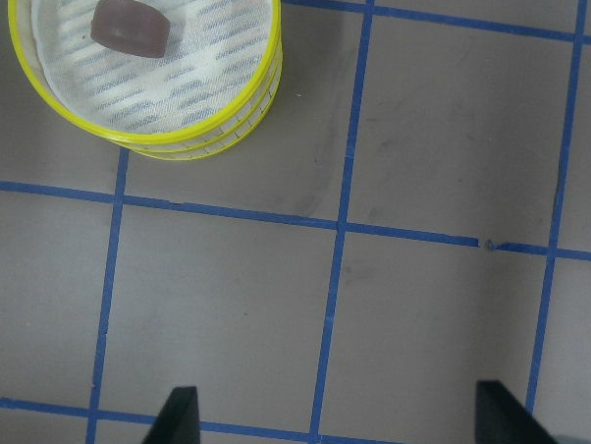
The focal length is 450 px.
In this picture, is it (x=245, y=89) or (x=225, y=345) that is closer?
(x=245, y=89)

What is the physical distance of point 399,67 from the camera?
49.2cm

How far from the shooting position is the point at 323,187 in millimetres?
496

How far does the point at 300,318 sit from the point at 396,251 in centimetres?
12.8

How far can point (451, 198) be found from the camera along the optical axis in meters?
0.50

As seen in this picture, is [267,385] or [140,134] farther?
[267,385]

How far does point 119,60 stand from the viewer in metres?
0.41

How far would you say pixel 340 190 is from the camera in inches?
19.53

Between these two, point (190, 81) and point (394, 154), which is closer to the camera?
point (190, 81)

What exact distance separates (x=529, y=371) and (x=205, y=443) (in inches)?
14.58

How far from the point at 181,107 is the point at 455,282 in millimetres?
340

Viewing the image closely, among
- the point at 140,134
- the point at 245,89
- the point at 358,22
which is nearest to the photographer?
the point at 245,89

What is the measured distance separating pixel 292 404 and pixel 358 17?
1.411ft

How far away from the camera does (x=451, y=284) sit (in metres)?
0.50

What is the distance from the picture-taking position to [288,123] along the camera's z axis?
493 millimetres

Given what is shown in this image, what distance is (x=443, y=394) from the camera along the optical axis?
1.653 ft

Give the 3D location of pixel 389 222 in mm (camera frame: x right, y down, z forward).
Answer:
(103, 1, 498)

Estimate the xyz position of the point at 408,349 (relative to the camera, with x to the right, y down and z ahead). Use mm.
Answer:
(126, 141, 502)

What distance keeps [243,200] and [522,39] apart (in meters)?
0.35

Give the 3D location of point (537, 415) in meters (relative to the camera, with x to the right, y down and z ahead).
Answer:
(0.273, 0.218, 0.505)

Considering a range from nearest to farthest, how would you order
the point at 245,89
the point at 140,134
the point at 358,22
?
1. the point at 245,89
2. the point at 140,134
3. the point at 358,22

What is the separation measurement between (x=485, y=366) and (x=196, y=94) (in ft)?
1.38

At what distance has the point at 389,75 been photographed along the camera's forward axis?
493mm
